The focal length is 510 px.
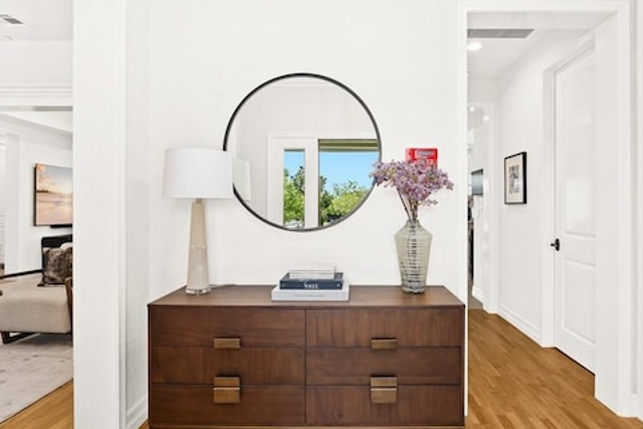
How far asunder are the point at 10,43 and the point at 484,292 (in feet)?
17.7

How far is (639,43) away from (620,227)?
99 cm

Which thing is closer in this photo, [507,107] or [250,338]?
[250,338]

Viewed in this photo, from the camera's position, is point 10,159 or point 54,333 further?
point 10,159

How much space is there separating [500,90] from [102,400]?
185 inches

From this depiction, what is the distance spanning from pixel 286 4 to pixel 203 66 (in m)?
0.56

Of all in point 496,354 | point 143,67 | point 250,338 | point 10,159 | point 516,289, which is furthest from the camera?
point 10,159

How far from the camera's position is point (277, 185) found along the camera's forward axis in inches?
109

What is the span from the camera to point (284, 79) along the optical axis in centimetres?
276

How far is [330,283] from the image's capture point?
2348 mm

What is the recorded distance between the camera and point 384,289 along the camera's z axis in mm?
2616

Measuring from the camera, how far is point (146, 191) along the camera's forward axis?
2.71m

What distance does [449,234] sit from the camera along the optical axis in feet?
8.99

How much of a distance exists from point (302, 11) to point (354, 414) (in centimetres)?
206

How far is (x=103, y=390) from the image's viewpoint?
7.97ft

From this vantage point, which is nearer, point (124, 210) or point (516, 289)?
point (124, 210)

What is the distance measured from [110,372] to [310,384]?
38.6 inches

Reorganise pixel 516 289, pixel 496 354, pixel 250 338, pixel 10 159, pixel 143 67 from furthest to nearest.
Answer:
pixel 10 159
pixel 516 289
pixel 496 354
pixel 143 67
pixel 250 338

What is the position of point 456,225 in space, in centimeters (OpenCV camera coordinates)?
(73, 6, 274)

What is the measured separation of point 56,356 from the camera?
3938mm

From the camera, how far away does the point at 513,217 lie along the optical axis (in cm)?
499

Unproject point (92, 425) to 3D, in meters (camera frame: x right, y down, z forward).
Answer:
(-1.09, 1.01, 2.43)

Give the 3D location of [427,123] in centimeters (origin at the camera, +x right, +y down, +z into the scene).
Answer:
(57, -49, 274)
